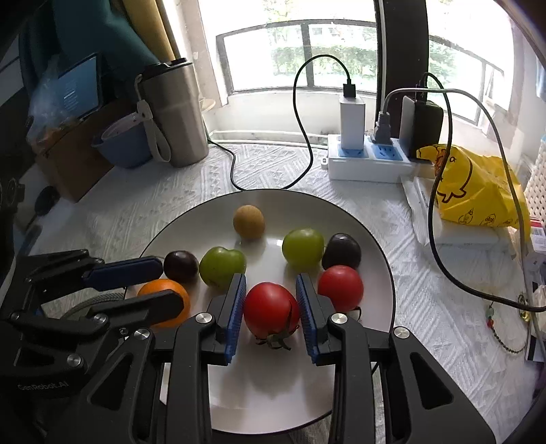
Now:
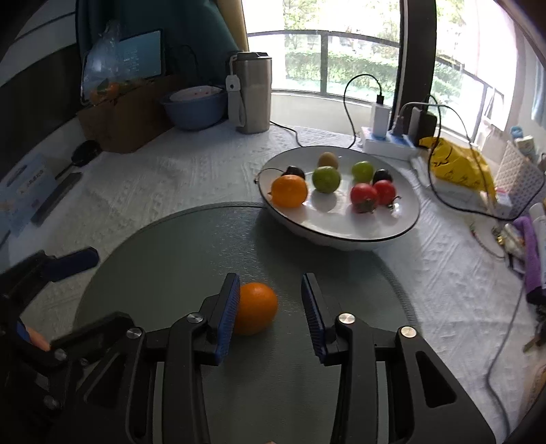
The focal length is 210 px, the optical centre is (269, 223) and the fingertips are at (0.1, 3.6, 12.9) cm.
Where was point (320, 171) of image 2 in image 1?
[211, 257]
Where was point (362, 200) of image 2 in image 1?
[266, 333]
